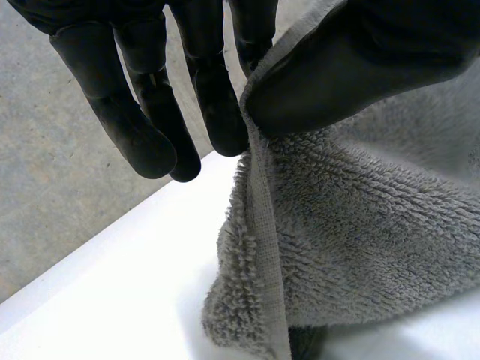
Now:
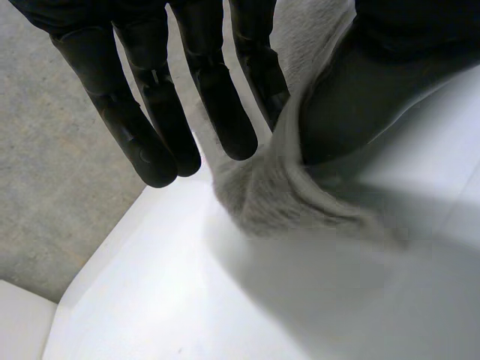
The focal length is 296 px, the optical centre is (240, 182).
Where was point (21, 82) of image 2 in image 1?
[11, 103]
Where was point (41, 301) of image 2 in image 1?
out of view
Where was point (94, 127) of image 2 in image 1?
[70, 160]
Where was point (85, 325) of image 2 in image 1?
out of view
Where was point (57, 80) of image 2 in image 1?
[48, 110]
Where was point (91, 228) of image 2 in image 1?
[33, 258]
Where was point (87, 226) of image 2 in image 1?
[29, 255]
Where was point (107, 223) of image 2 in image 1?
[52, 257]
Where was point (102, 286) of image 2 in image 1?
[17, 334]
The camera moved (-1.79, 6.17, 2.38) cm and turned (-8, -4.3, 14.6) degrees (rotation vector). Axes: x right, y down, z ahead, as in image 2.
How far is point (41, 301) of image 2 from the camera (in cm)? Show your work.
In image 1: out of view, so can't triangulate
Depth ≈ 52.6 cm
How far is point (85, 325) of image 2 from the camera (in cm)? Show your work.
In image 1: out of view, so can't triangulate
Depth ≈ 36.3 cm
